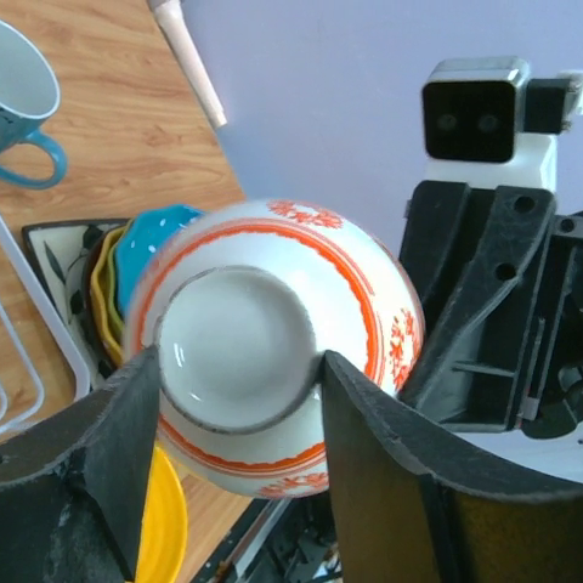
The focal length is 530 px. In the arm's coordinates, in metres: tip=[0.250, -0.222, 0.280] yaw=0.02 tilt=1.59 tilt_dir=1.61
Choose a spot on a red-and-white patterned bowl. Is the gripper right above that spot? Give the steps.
Red-and-white patterned bowl: at (273, 286)
Going straight down, the gripper lands at: (241, 357)
Error right in the image ≈ -0.006 m (measured in the arm's xy plane; from this camera angle, the point appears right of the landing spot)
Error up in the image ≈ 0.012 m
Image right, in the arm's axes = (cos(yaw), sin(yaw)) = (cos(0.02), sin(0.02)) = (1.000, 0.020)
Image up, in the arm's axes = (-sin(yaw), cos(yaw)) = (-0.020, 1.000)
Move = error right · image right + error up · image up = -0.006 · (1.000, 0.020) + 0.012 · (-0.020, 1.000) = (-0.006, 0.012) m
Target = tip + move = (0.250, -0.222) + (-0.006, 0.012) = (0.244, -0.210) m
Distance to move = √((-0.006)² + 0.012²) = 0.013 m
Lined up (within 0.02 m)? 0.013 < 0.02, so yes
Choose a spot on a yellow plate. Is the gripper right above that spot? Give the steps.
Yellow plate: at (163, 535)
Going straight down, the gripper lands at: (241, 357)
Error right in the image ≈ 0.176 m (measured in the arm's xy plane; from this camera angle, the point appears left of the landing spot)
Error up in the image ≈ 0.033 m (measured in the arm's xy plane; from this camera angle, the point appears below the landing spot)
Image right, in the arm's axes = (cos(yaw), sin(yaw)) = (cos(0.02), sin(0.02)) = (1.000, 0.020)
Image up, in the arm's axes = (-sin(yaw), cos(yaw)) = (-0.020, 1.000)
Move = error right · image right + error up · image up = 0.176 · (1.000, 0.020) + 0.033 · (-0.020, 1.000) = (0.175, 0.037) m
Target = tip + move = (0.250, -0.222) + (0.175, 0.037) = (0.425, -0.185) m
Distance to move = √(0.175² + 0.037²) = 0.179 m
Lined up (within 0.02 m)? 0.179 ≥ 0.02, so no
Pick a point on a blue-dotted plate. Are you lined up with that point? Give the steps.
Blue-dotted plate: at (156, 225)
Going straight down, the gripper lands at: (241, 357)
Error right in the image ≈ 0.098 m (measured in the arm's xy plane; from this camera angle, the point appears left of the landing spot)
Error up in the image ≈ 0.282 m
Image right, in the arm's axes = (cos(yaw), sin(yaw)) = (cos(0.02), sin(0.02)) = (1.000, 0.020)
Image up, in the arm's axes = (-sin(yaw), cos(yaw)) = (-0.020, 1.000)
Move = error right · image right + error up · image up = 0.098 · (1.000, 0.020) + 0.282 · (-0.020, 1.000) = (0.092, 0.284) m
Target = tip + move = (0.250, -0.222) + (0.092, 0.284) = (0.342, 0.062) m
Distance to move = √(0.092² + 0.284²) = 0.299 m
Lined up (within 0.02 m)? 0.299 ≥ 0.02, so no
